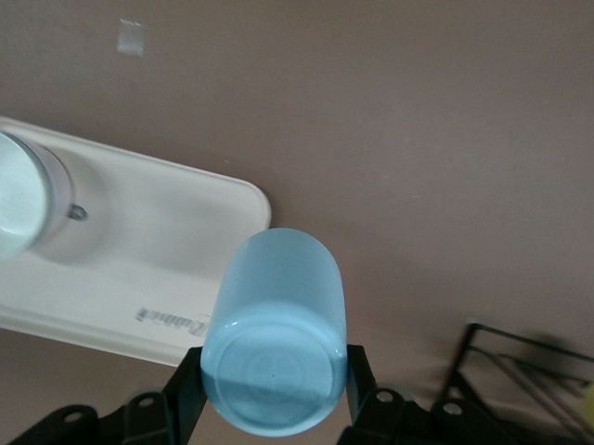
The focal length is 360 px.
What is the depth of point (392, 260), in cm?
39.1
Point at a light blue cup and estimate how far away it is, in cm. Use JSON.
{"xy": [273, 365], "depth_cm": 13.3}
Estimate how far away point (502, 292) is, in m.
0.399
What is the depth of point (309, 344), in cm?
13.1
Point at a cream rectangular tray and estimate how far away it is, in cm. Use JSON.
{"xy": [124, 282], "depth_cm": 38.9}
